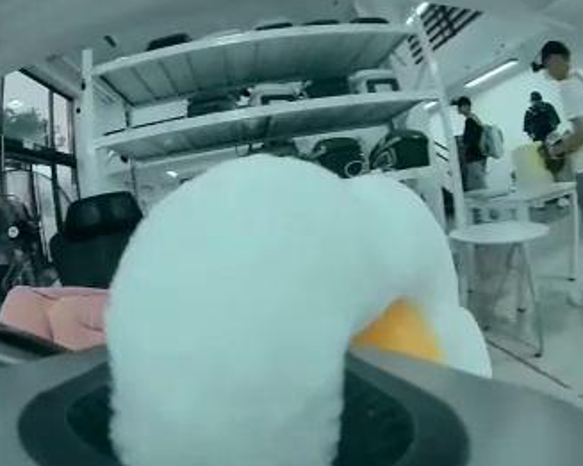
1. Estimate the depth separation of the point at (49, 136) relative to the point at (350, 58).
2.94 m.
2. Check: the point at (93, 340) nearer than 0.9 m to camera? Answer yes or no.
Yes.
3. Camera distance of the point at (232, 390)?
0.08 m.
4. The point at (186, 18) is how far from the camera?
1.79 m.
5. How far from the point at (186, 18) is the point at (334, 166)?
1.87 m.
